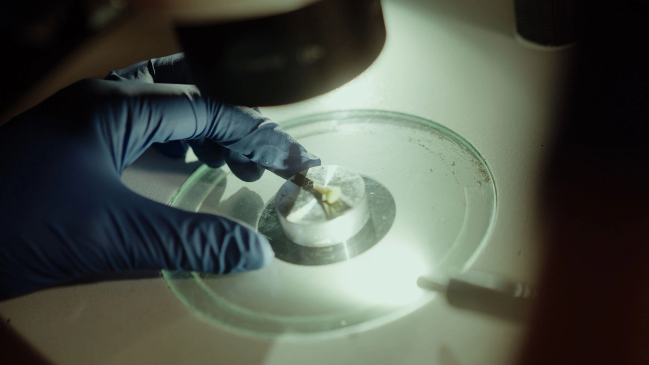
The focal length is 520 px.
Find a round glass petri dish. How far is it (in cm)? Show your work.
Position in the image: (373, 274)
Endpoints: (184, 302), (487, 167)
Span in pixels = √((487 − 184)² + (302 − 167)²) = 332 px
Actual span ≈ 12.4 cm
Distance = focal length × actual span / span in pixels = 520 × 12.4 / 332 = 19.4 cm
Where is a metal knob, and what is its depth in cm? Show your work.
Position in the image: (322, 206)
Endpoints: (278, 217), (366, 195)
Span in pixels = √((366 − 278)² + (217 − 195)²) = 91 px
Actual span ≈ 3.5 cm
Distance = focal length × actual span / span in pixels = 520 × 3.5 / 91 = 20.0 cm
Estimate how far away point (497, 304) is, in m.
0.157
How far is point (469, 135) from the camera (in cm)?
22.5
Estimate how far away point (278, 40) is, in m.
0.141
